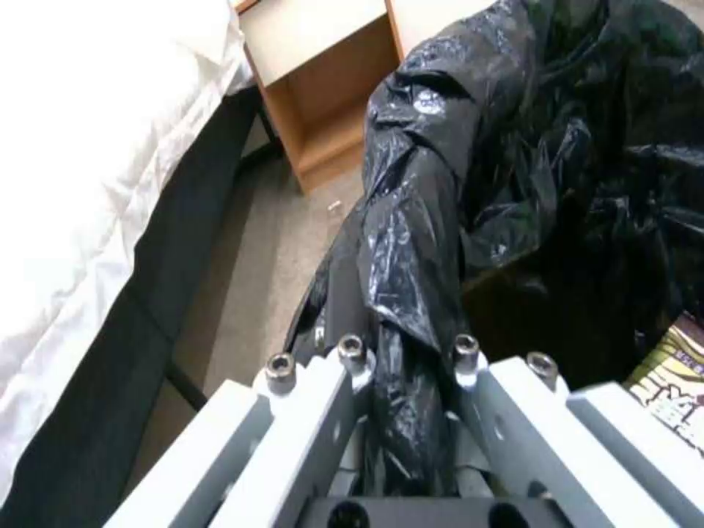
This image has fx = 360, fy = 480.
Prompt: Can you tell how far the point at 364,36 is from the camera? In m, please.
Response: Estimated at 1.215 m.

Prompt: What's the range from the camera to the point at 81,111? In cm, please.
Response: Roughly 44.2 cm.

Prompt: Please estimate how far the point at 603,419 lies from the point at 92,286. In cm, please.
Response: Close to 47.8 cm.

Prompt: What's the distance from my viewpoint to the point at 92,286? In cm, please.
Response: Estimated at 40.4 cm.

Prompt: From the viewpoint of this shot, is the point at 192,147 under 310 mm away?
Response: no

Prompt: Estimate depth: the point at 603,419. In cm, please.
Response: It's 7.0 cm away.

